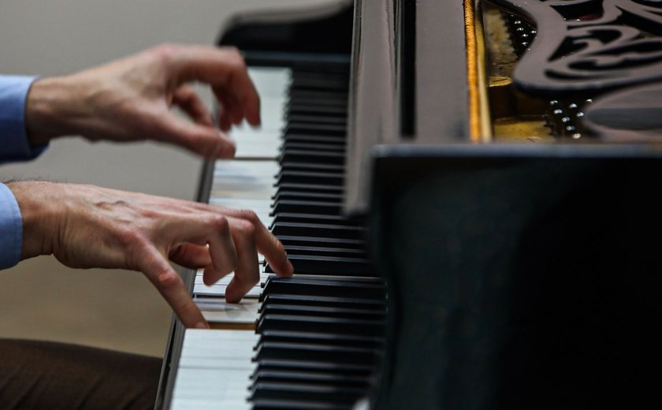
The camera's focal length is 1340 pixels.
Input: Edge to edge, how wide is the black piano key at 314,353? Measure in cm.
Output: 1.1
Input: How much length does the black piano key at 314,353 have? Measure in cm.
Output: 8.2
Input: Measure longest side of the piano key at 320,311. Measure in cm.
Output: 8.7
